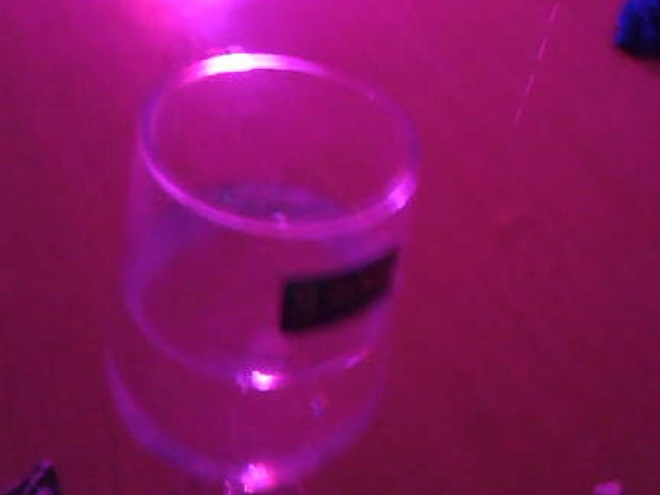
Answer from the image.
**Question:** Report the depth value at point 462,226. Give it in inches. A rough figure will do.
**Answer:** 18

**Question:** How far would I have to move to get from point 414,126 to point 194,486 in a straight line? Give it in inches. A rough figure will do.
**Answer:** 12

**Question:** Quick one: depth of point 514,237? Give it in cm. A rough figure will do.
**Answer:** 45

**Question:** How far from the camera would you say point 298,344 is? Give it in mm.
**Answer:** 146

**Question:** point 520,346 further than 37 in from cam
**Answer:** No

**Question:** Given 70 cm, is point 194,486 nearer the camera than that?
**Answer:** Yes

